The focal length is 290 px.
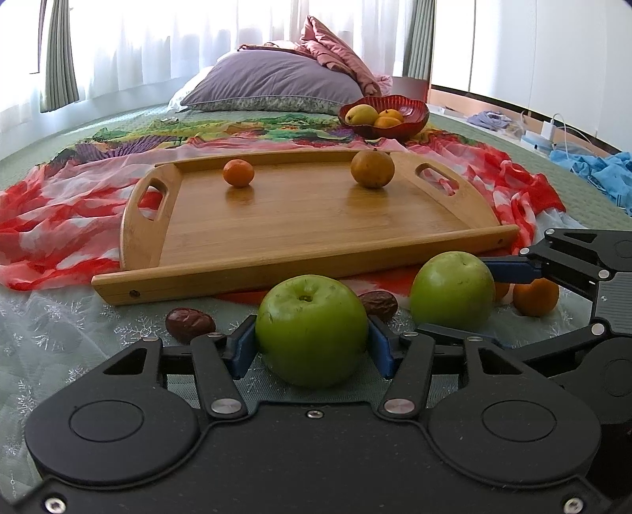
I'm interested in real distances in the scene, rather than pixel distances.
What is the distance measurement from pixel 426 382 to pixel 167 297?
0.546 feet

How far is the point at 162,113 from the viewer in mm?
1006

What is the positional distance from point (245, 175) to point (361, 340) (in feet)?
0.802

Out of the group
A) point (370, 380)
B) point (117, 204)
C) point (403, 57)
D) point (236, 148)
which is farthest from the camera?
point (403, 57)

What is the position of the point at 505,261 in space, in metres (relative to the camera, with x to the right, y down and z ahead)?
(0.122, 0.008, 0.160)

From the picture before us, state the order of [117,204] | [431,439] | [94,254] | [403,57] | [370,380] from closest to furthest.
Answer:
[431,439], [370,380], [94,254], [117,204], [403,57]

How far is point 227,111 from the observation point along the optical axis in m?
0.918

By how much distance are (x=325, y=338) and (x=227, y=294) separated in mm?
97

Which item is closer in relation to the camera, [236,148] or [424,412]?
[424,412]

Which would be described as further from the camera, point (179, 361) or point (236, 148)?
point (236, 148)

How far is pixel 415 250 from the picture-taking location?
216 mm

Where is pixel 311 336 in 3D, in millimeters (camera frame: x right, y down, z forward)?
(-1, 35, 115)

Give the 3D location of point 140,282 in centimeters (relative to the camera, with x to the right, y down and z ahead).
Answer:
(-11.1, 2.1, 16.4)

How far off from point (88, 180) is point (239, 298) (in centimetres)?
36.9

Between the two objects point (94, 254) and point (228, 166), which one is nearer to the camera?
point (94, 254)

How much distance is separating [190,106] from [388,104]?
2.253 ft

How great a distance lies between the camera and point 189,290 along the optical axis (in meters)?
0.179

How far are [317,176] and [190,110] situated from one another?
913 millimetres

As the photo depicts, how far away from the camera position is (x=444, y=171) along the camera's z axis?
337mm

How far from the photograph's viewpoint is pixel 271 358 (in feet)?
0.396

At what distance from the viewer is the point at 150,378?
0.219ft

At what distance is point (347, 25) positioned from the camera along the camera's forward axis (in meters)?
1.386

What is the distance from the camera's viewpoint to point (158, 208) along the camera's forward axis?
10.38 inches
